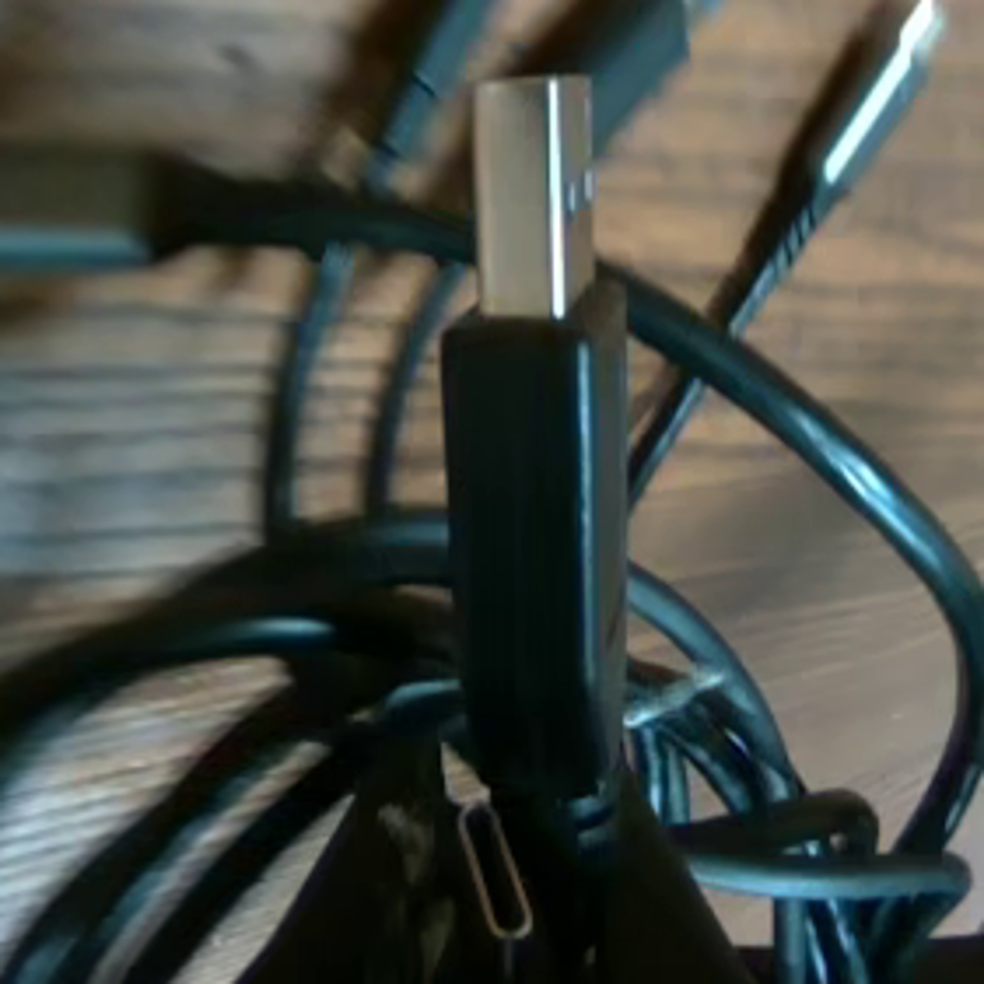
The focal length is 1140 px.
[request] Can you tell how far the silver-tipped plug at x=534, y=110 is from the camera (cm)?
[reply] about 7.6 centimetres
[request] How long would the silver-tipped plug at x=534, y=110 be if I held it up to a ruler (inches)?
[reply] about 0.6 inches
